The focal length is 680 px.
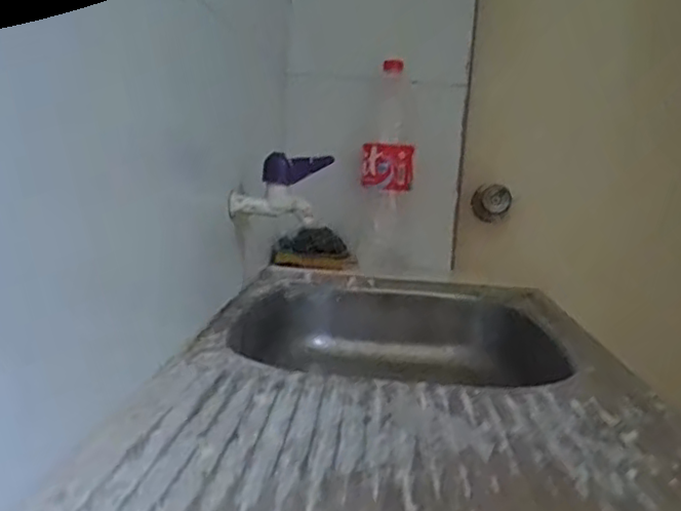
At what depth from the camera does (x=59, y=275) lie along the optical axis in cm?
74.5

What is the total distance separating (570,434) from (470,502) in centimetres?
13.8

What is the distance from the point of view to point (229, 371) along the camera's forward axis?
0.58 metres

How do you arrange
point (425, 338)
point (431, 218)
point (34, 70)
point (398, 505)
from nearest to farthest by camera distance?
point (398, 505)
point (34, 70)
point (425, 338)
point (431, 218)

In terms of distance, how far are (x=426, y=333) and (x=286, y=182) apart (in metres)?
0.35

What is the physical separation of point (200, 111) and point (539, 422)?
49.3 cm

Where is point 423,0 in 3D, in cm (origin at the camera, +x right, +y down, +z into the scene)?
(14.2, -43.8, 117.6)

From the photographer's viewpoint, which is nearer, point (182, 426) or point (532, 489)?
point (532, 489)

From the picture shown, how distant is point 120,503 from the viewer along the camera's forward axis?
35.7 cm

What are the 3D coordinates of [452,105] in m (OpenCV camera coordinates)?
(0.184, -0.246, 1.119)

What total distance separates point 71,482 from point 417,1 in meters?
1.03

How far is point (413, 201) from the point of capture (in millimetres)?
1145

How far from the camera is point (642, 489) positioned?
415 mm

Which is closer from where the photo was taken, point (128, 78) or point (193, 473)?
point (193, 473)

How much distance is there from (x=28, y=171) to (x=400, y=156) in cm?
53.1

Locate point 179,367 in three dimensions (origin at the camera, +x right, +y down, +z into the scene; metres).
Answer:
(-0.135, 0.095, 0.576)

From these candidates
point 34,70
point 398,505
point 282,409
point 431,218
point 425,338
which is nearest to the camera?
point 398,505

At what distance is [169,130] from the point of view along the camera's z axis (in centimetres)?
74.6

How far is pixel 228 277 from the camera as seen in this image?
0.79 metres

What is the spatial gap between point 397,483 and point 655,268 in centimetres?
69.2

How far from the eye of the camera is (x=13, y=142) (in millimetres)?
712

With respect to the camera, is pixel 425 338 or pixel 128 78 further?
pixel 425 338

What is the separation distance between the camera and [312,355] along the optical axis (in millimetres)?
932
